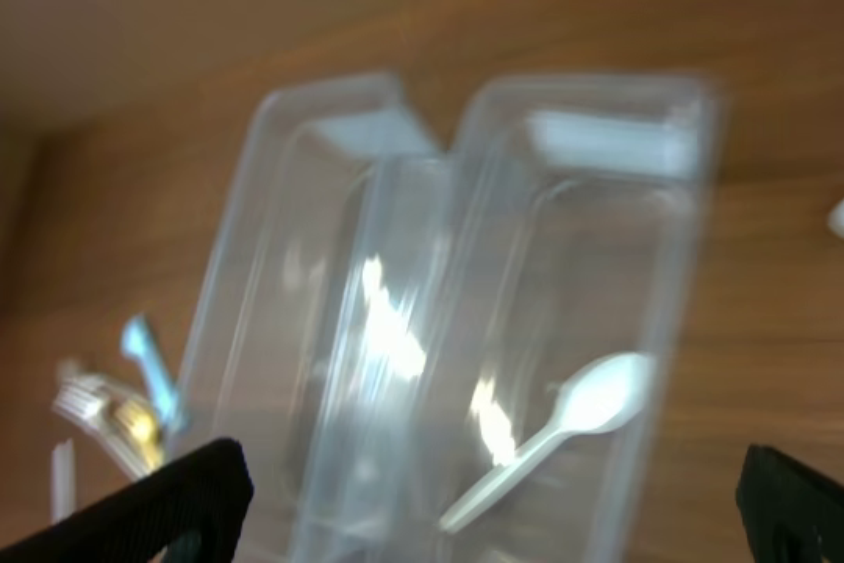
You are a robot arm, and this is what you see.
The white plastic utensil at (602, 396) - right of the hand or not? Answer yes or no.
yes

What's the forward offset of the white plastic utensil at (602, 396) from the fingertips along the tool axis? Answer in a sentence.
The along-axis distance from the fingertips to the white plastic utensil at (602, 396) works out to 0.183 m.

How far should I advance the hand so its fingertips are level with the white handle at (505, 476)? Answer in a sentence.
Counting only the direction the gripper points, the white handle at (505, 476) is ahead of the jaw tips by 0.175 m.

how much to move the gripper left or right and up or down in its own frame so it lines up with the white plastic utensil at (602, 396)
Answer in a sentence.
To center the white plastic utensil at (602, 396) on the tool axis, the gripper moves 0.067 m to the right and 0.124 m down.

